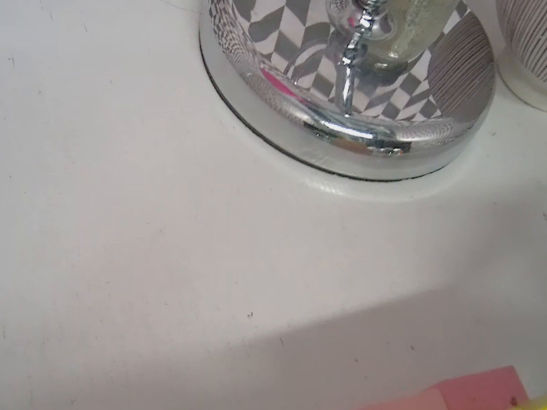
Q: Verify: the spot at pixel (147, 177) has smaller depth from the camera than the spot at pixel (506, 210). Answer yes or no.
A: yes
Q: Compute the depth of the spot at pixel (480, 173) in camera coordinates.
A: I'd estimate 251 millimeters.
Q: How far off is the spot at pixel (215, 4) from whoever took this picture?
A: Somewhere near 249 millimeters.
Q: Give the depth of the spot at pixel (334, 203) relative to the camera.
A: That's 214 millimeters.
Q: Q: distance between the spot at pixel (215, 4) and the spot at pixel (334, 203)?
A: Somewhere around 114 millimeters.
